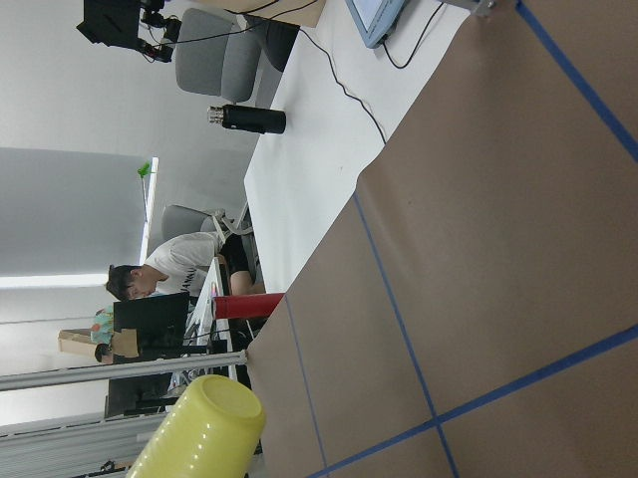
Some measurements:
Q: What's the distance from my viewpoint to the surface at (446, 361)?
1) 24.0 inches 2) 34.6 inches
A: 1
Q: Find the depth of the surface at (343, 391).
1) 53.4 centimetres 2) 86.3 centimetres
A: 2
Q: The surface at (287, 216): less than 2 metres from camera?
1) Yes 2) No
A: 1
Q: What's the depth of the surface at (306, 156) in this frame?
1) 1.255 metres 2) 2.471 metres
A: 1
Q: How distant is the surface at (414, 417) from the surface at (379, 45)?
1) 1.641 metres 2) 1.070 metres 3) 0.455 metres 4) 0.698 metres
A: 4
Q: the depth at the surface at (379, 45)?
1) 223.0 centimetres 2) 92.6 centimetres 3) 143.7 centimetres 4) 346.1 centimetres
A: 2
